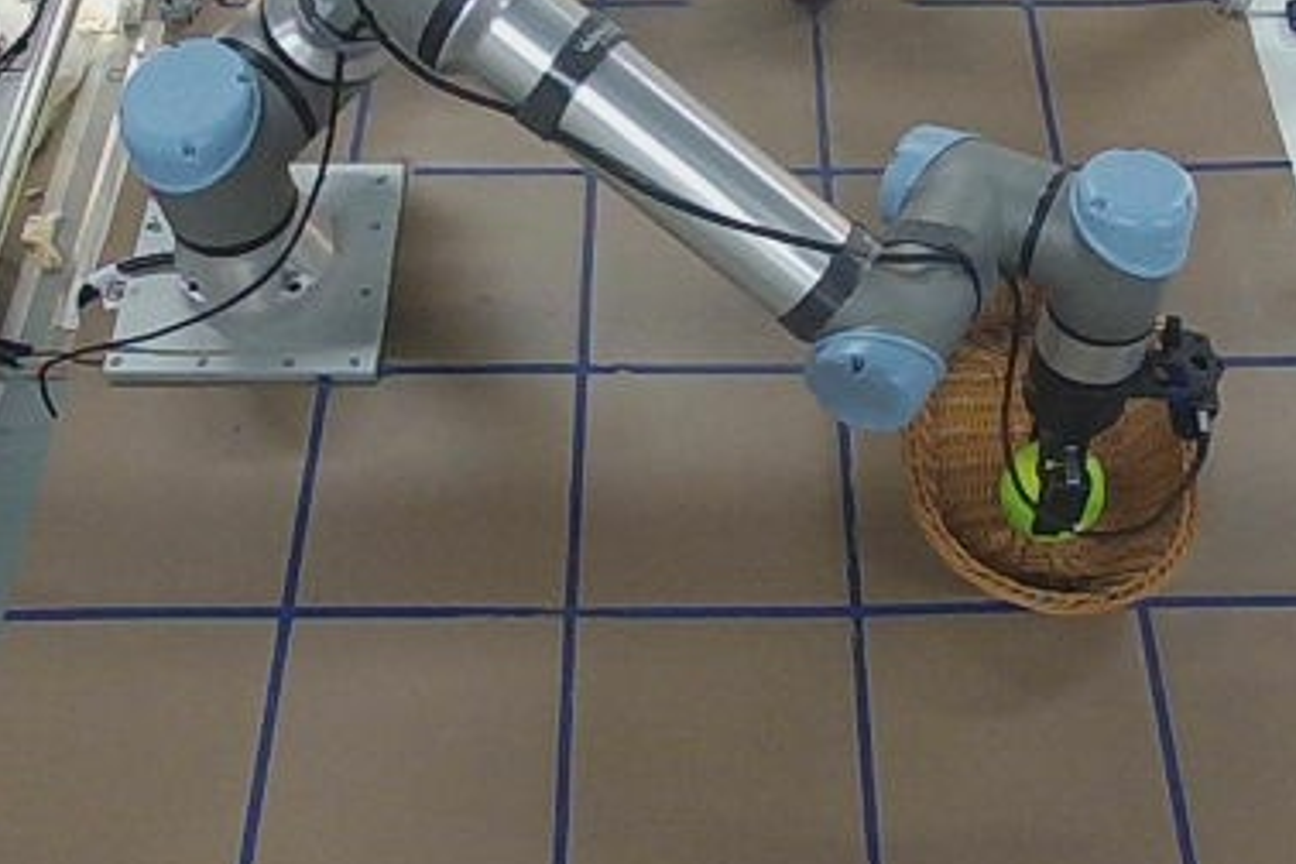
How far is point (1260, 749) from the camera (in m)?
1.002
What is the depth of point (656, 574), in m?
1.085
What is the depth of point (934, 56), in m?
1.385
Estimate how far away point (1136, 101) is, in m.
1.346
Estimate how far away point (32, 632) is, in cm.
105.6
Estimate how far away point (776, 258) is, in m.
0.747
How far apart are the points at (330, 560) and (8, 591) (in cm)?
27.0
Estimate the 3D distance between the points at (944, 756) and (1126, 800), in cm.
14.2
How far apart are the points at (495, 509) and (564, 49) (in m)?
0.498
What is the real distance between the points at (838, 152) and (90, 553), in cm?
80.6
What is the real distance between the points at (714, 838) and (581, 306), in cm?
51.4
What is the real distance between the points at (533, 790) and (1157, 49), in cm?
102.1
